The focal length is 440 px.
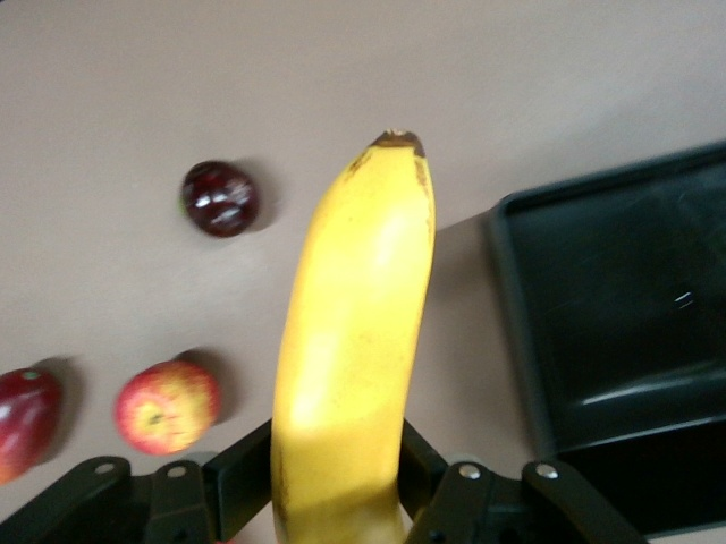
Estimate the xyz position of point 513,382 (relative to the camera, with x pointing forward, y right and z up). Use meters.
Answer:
(0.381, 0.127, -0.092)

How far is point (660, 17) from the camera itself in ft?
1.108

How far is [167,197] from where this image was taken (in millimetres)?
376

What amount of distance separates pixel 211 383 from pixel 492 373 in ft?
0.789

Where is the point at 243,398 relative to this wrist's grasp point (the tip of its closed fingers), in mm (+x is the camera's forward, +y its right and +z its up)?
(233, -101, -48)

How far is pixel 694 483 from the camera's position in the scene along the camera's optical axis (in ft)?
1.091

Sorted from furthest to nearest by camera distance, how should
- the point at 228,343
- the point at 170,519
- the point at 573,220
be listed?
1. the point at 228,343
2. the point at 573,220
3. the point at 170,519

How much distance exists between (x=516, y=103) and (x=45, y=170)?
1.323ft

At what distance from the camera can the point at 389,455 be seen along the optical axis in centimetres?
11.2

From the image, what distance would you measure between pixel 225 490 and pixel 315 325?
0.047 m

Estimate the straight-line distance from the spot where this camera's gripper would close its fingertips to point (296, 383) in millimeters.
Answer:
69

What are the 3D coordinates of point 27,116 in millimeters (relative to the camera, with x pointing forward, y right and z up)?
(374, -290, 138)

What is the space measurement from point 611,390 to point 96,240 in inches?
18.43

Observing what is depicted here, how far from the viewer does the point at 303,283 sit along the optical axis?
4.21 inches

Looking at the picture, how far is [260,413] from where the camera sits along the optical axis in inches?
15.67

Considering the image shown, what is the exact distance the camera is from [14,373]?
0.370 meters

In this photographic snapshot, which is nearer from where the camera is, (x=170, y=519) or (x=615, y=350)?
(x=170, y=519)

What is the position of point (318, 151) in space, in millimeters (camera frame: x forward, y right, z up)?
(365, -40, 104)

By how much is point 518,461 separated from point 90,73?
1.640 ft

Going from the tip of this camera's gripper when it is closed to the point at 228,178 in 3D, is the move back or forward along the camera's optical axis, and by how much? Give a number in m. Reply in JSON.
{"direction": "forward", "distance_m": 0.159}

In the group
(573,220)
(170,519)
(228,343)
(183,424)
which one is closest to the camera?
(170,519)

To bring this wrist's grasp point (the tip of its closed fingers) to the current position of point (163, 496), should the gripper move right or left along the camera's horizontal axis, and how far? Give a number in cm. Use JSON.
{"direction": "left", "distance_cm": 3.6}

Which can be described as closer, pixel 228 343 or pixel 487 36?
pixel 487 36

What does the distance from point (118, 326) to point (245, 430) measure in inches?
5.83

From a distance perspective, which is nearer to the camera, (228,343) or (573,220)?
(573,220)

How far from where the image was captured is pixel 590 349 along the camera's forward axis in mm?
373

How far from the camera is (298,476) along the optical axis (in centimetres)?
10.8
